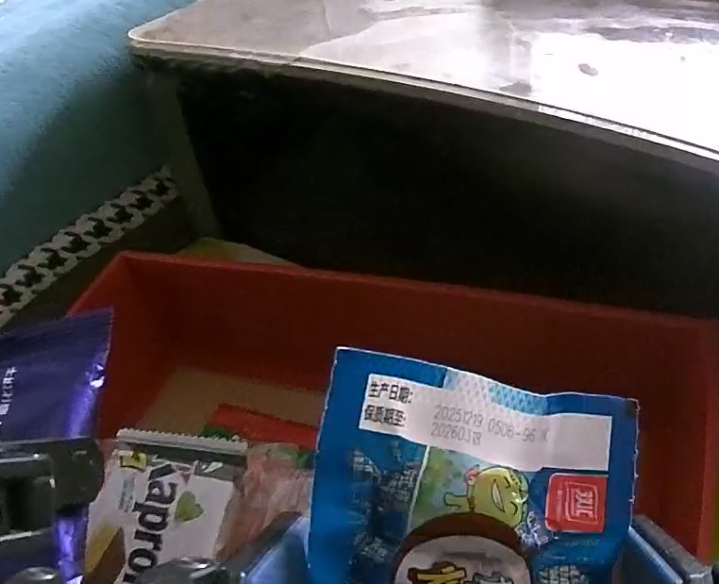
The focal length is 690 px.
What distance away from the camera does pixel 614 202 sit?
0.244 meters

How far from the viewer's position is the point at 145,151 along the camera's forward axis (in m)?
0.412

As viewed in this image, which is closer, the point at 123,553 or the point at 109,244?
the point at 123,553

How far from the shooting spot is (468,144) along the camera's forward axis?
0.891ft

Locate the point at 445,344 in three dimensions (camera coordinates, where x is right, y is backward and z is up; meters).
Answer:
(0.036, -0.294, -0.022)

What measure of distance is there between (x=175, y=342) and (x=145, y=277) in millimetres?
41

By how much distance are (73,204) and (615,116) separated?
0.293 metres

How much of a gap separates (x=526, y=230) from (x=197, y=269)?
152mm

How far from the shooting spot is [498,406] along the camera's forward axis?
12.4 centimetres

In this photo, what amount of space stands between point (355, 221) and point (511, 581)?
26.1cm

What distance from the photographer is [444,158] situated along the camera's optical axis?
288 millimetres

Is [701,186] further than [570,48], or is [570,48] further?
[570,48]

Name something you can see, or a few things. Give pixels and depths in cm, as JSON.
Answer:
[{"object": "purple packet", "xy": [11, 390], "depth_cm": 20.3}, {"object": "blue snack packet", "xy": [463, 520], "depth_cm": 11.9}]

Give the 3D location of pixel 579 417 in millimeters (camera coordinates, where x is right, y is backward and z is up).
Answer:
(41, -124, -23)

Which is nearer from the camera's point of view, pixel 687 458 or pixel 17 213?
pixel 687 458

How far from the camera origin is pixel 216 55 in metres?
0.328

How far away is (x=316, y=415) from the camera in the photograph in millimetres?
326

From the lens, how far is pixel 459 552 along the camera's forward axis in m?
0.118
